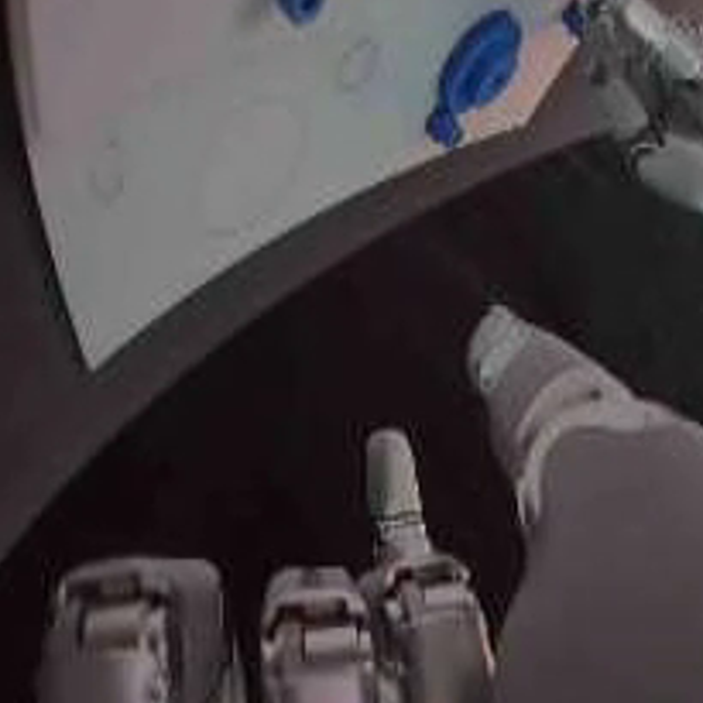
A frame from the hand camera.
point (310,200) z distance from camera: 0.28 metres
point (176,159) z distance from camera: 0.18 metres
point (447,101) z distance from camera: 0.28 metres
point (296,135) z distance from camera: 0.23 metres
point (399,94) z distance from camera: 0.26 metres
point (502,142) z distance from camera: 0.44 metres
